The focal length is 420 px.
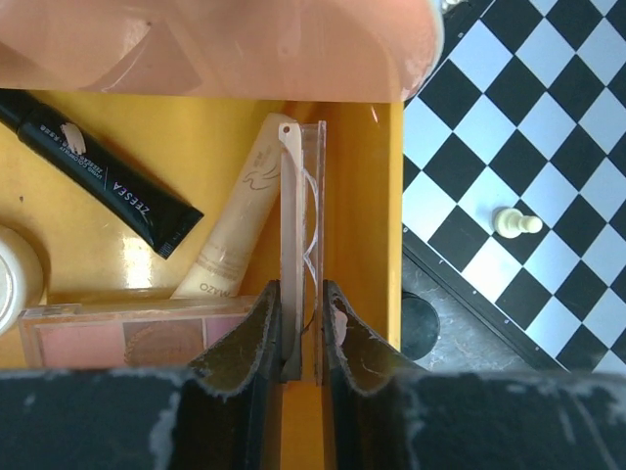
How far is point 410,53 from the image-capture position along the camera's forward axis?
9.5 centimetres

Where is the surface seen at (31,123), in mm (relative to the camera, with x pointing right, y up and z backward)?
(-106, 42, -157)

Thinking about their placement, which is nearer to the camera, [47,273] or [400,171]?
[400,171]

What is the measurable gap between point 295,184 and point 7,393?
0.292 feet

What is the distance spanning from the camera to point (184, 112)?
0.18 meters

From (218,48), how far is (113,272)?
130mm

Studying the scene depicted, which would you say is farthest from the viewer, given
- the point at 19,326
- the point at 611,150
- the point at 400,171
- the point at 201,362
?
the point at 611,150

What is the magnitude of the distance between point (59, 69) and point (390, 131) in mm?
87

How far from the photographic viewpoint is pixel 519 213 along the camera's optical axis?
29.4cm

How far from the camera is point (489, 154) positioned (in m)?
0.30

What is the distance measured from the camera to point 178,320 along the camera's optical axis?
17.0 cm

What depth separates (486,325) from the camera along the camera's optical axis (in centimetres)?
30.9

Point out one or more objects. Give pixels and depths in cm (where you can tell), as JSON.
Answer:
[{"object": "cream tube", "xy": [234, 235], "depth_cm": 17.7}, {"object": "blush palette", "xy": [131, 338], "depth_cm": 16.7}, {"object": "slim clear case", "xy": [301, 196]}, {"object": "black tube", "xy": [97, 166], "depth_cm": 16.2}]

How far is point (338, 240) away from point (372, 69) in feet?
0.27

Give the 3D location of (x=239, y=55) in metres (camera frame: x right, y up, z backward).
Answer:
(-0.015, 0.038, -0.088)

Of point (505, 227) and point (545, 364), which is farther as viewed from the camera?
point (545, 364)

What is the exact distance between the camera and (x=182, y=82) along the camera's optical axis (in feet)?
0.32

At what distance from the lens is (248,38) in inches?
3.23
